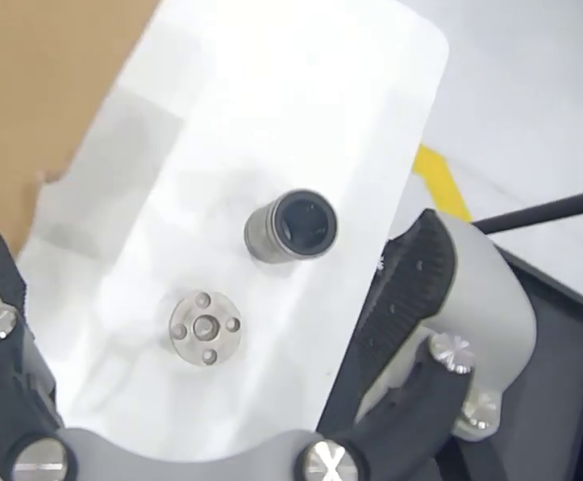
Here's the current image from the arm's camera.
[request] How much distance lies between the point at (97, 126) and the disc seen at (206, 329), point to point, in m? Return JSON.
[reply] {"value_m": 0.192}
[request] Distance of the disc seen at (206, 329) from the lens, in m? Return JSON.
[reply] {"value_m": 0.296}
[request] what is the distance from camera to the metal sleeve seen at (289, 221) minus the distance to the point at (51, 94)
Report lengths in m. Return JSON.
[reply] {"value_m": 0.154}
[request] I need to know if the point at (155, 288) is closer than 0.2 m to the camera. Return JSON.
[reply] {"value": false}
